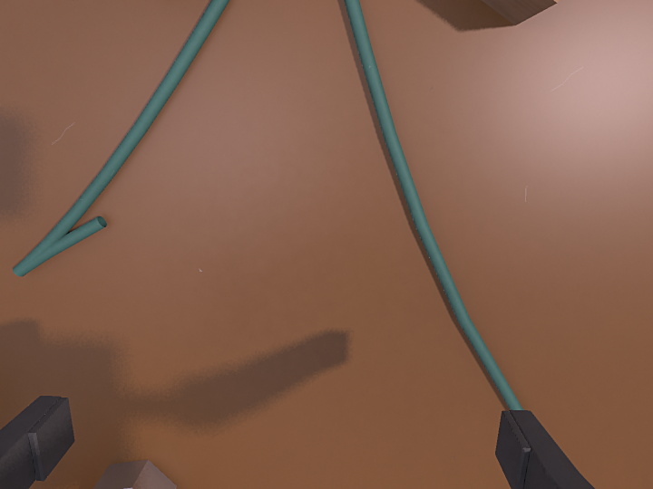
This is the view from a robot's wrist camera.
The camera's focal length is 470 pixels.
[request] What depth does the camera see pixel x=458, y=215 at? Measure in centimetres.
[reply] Its depth is about 17.7 cm.
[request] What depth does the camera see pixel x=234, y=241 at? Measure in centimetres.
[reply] Maybe 18.3 cm.
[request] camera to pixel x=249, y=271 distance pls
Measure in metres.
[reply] Estimated at 0.186 m.
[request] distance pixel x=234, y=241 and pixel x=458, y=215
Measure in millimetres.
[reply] Best guess: 87 mm.
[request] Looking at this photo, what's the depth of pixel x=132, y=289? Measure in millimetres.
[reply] Pixel x=132, y=289 sits about 189 mm away.
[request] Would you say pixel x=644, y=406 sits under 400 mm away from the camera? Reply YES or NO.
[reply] YES.
